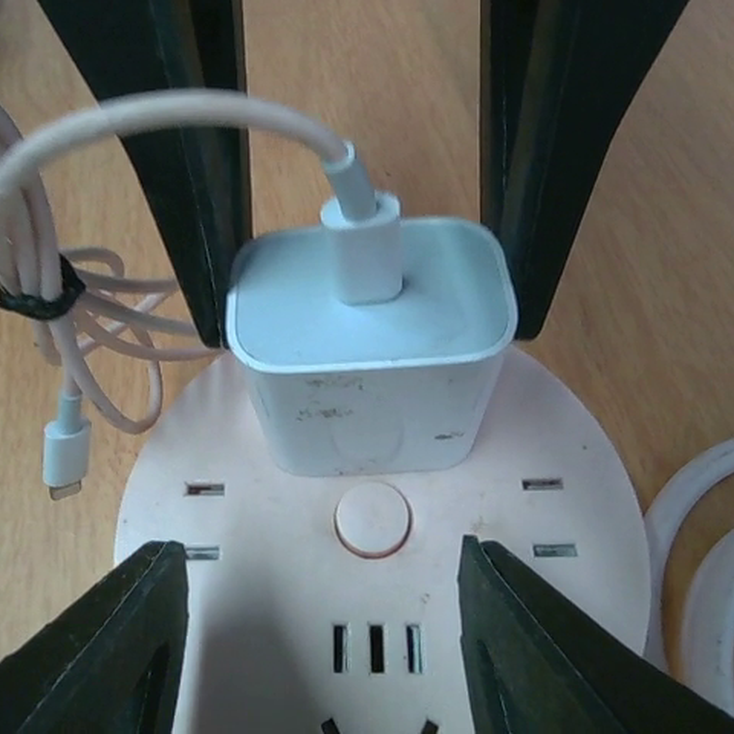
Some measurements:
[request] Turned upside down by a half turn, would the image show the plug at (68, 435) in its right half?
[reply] yes
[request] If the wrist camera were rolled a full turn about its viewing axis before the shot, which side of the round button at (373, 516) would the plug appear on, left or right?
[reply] left
